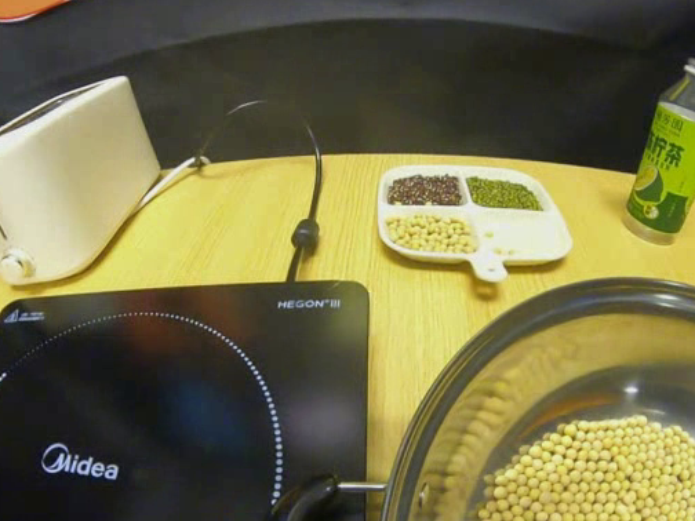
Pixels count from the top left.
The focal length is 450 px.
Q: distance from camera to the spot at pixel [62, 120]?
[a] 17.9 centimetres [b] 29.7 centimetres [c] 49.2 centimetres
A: b
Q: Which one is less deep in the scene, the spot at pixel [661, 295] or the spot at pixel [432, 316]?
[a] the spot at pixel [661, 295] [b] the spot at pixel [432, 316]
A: a
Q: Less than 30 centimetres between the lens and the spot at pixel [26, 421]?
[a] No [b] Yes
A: b
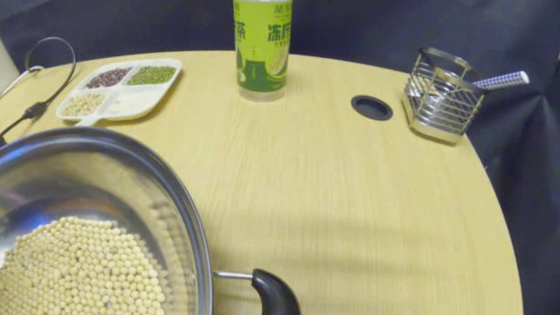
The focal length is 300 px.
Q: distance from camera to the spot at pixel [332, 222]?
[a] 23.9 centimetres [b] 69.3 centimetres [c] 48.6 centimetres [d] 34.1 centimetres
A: a
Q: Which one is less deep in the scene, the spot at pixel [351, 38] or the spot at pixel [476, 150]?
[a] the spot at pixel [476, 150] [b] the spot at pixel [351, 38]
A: b
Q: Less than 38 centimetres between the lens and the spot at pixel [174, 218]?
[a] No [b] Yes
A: b
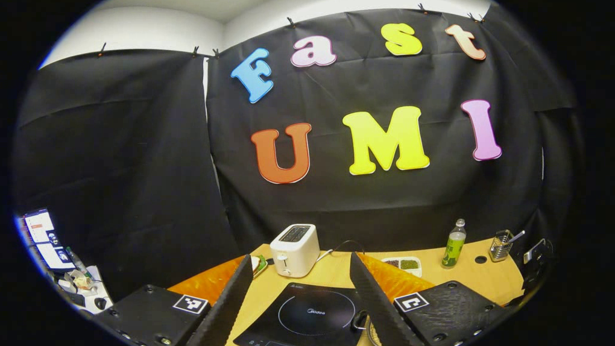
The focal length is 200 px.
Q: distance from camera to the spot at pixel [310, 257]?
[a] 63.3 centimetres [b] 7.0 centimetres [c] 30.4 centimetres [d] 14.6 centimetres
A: a
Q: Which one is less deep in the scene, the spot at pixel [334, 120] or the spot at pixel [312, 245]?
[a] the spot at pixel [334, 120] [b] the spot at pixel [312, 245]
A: b
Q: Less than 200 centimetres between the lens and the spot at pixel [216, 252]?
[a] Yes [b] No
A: a
